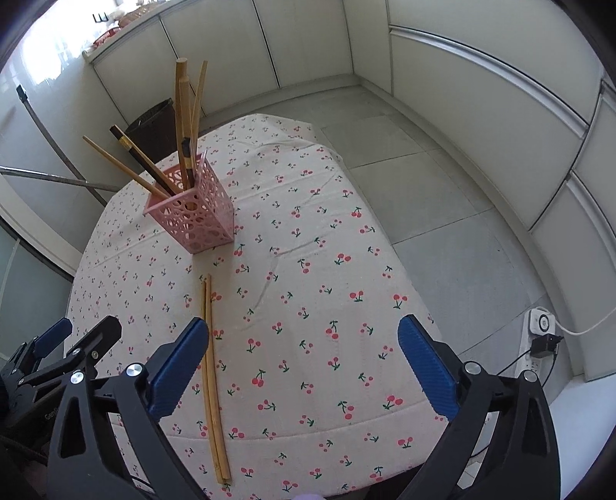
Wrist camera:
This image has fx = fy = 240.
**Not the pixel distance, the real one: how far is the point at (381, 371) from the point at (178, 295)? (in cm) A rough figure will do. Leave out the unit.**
25

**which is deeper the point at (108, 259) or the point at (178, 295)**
point at (108, 259)

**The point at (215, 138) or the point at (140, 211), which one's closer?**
point at (140, 211)

